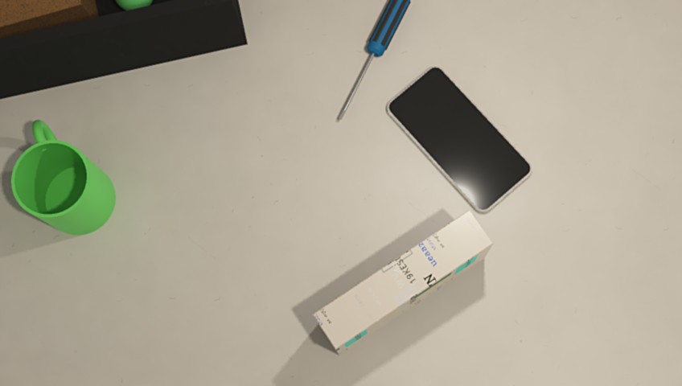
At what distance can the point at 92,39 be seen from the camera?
3.324 ft

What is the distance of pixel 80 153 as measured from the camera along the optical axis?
0.994 metres

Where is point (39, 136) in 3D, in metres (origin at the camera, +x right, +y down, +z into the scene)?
(-0.291, -0.055, 1.012)

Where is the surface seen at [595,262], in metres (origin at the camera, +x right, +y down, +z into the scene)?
(0.255, 0.070, 1.049)

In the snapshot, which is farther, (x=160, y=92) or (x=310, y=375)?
(x=160, y=92)

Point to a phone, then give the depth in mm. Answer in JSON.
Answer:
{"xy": [459, 139], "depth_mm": 1073}

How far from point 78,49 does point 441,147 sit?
37.5cm

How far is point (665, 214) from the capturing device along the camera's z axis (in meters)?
1.057

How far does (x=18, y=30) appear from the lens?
3.457 feet

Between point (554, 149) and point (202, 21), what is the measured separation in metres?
0.379

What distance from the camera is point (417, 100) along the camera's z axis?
42.68 inches

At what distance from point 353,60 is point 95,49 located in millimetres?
265

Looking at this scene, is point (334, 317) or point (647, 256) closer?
point (334, 317)

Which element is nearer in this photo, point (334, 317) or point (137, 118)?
point (334, 317)

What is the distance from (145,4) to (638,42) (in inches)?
20.38

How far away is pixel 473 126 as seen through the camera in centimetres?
107.6

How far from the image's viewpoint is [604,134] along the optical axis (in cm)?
107.7

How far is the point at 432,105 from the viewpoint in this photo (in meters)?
1.082

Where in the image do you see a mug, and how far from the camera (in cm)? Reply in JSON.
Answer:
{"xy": [62, 185], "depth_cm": 108.5}
